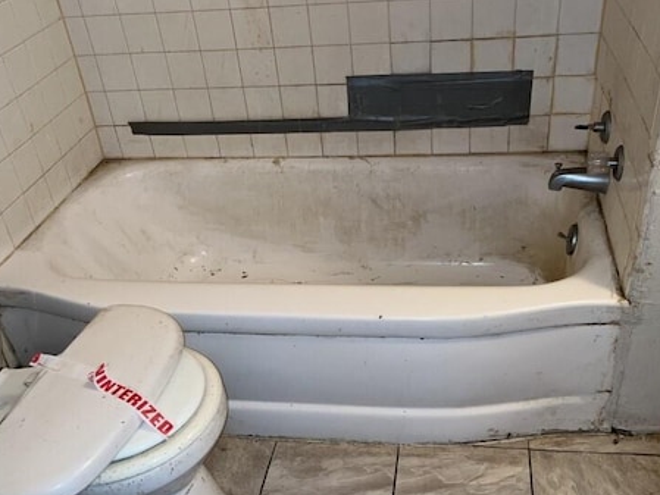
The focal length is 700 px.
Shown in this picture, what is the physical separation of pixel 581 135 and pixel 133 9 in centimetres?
132

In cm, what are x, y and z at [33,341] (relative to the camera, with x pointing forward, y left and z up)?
(170, 72, -23)

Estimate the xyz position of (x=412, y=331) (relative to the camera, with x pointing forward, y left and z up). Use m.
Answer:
(1.45, -0.17, -0.18)

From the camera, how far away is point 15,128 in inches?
70.9

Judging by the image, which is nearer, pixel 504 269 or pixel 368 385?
pixel 368 385

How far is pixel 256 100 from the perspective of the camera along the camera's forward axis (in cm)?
207

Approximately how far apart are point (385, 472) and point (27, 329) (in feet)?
3.03

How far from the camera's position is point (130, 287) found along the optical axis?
1601 millimetres

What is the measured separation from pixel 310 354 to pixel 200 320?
0.25 metres

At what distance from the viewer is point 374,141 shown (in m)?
2.08

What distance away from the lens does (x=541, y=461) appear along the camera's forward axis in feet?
5.15

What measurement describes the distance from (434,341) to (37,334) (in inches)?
37.4

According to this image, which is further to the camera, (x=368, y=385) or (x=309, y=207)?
(x=309, y=207)

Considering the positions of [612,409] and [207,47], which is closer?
[612,409]

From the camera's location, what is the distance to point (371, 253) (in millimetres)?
2169

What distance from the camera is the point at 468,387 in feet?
5.08

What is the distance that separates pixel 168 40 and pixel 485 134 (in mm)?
949

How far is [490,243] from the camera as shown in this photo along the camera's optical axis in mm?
2090

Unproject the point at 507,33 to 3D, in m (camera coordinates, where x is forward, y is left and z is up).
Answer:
(1.87, -0.47, 0.57)

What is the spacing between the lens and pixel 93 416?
1.19 m

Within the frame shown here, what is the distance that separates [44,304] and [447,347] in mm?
920
